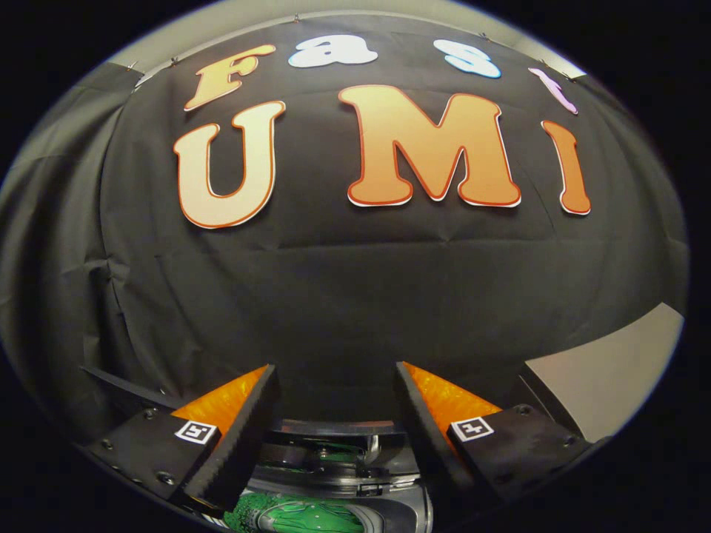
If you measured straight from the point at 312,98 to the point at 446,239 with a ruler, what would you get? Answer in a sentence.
The real-world distance between the point at 312,98 and the point at 446,239 is approximately 453 mm.
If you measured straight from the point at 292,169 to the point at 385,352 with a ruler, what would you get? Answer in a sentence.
The real-world distance between the point at 292,169 and the point at 385,352 is approximately 498 mm.
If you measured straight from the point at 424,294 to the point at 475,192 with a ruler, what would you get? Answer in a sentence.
The real-world distance between the point at 424,294 and the point at 475,192 is approximately 263 mm.
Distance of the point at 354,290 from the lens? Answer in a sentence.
The point at 354,290 appears at a camera distance of 492 mm.
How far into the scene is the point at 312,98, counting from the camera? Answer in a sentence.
The camera sees the point at 312,98 at a depth of 403 mm.
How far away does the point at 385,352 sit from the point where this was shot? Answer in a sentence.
In this image, the depth of the point at 385,352 is roughly 521 mm.
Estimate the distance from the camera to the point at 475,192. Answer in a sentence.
From the viewpoint of this photo, the point at 475,192 is 425 mm away.
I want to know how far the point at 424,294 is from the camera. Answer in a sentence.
The estimated depth of the point at 424,294 from the camera is 482 mm.
